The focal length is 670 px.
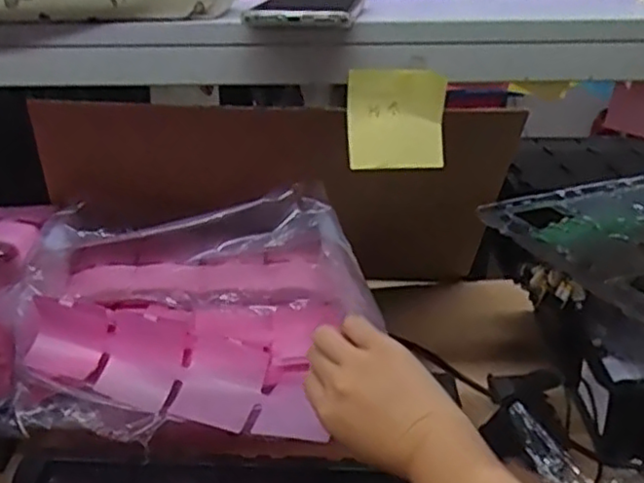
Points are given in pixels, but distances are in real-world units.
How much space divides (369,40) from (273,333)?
316mm

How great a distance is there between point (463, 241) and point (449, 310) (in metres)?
0.111

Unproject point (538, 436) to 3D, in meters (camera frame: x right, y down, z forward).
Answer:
(0.225, 0.204, 0.712)

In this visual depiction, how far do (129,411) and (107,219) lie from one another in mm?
370

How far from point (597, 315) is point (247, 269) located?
0.417 m

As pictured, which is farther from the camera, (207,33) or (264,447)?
(264,447)

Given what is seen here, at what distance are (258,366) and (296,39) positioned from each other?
0.320 metres

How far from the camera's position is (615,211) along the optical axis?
85.8 centimetres

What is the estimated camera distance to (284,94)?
2.664ft

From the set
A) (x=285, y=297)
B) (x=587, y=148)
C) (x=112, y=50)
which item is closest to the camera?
(x=112, y=50)

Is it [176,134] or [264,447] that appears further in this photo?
[176,134]

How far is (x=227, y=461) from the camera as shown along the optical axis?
0.628 meters

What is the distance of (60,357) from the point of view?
2.093 feet

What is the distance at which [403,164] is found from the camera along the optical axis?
522 millimetres

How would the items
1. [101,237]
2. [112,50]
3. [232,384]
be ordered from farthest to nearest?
1. [101,237]
2. [232,384]
3. [112,50]

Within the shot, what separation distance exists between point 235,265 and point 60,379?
0.811ft

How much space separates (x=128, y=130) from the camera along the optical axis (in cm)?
80.2

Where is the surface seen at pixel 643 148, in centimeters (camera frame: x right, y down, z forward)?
(58.9, -17.1, 126.3)

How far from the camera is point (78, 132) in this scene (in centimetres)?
79.3

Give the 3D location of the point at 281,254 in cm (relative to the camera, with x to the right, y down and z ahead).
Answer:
(-5.0, 1.6, 81.3)

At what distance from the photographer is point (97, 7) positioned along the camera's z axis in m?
0.463

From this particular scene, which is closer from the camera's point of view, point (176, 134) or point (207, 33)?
point (207, 33)

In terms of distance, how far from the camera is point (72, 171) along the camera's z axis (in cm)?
84.7
